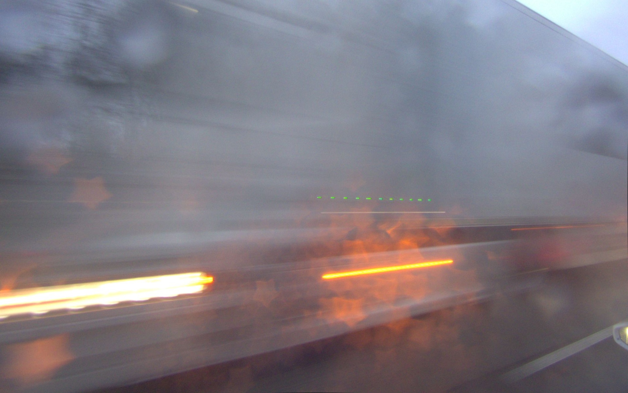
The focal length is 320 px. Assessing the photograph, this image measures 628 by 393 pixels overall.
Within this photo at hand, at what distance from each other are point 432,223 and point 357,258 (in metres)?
1.15

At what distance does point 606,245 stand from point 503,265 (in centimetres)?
355

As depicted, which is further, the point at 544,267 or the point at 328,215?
the point at 544,267

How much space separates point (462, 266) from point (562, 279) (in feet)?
8.65

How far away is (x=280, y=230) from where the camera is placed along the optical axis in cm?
277

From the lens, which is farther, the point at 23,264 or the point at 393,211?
the point at 23,264

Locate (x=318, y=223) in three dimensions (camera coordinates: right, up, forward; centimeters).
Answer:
(2, -21, 295)

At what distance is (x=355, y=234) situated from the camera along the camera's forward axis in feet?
10.1

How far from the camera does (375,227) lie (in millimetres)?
3272

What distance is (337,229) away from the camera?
3080 millimetres

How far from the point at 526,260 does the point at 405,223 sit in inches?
92.0

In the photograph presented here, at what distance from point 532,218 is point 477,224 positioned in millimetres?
1274

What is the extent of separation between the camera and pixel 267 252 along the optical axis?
8.86ft

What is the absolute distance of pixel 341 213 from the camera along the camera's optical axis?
3.05 meters

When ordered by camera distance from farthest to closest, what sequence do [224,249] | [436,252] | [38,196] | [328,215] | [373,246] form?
[38,196] > [436,252] > [373,246] > [328,215] > [224,249]

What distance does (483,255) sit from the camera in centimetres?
417

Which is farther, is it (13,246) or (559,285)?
(13,246)

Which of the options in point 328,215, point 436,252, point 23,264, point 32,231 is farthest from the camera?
point 32,231

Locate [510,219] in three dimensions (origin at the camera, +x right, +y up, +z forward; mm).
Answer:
(2638, -269, 4380)

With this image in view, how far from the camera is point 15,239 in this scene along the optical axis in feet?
23.5

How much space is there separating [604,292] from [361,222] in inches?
201

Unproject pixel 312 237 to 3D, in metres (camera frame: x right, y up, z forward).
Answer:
(-0.04, -0.34, 2.92)

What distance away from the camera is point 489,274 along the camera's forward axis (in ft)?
13.8
